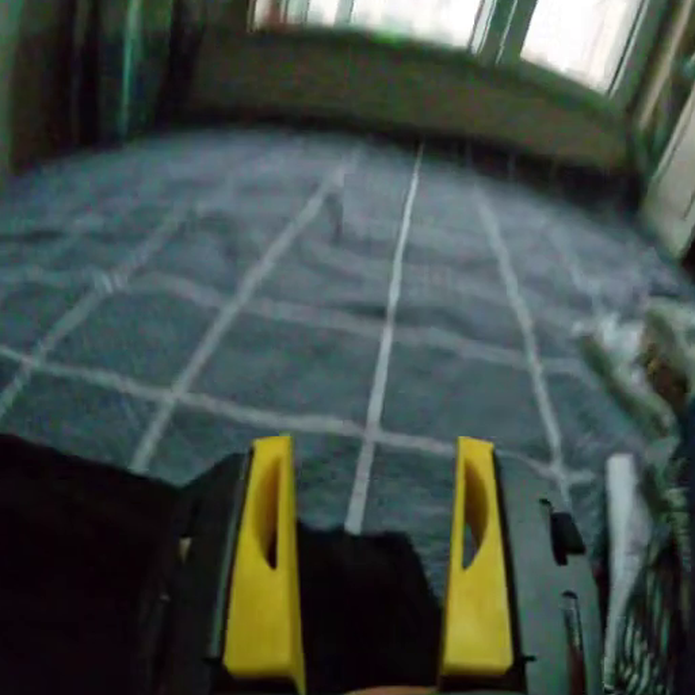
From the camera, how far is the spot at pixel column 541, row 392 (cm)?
49 cm.
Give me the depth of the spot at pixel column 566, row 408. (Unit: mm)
472 mm.
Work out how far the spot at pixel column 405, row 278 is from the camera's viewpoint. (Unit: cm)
68 cm.
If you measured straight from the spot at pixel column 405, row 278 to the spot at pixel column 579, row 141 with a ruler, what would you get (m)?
1.64 m.
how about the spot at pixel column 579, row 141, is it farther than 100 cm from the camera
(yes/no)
Yes.
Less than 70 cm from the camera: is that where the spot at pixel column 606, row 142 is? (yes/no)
No.
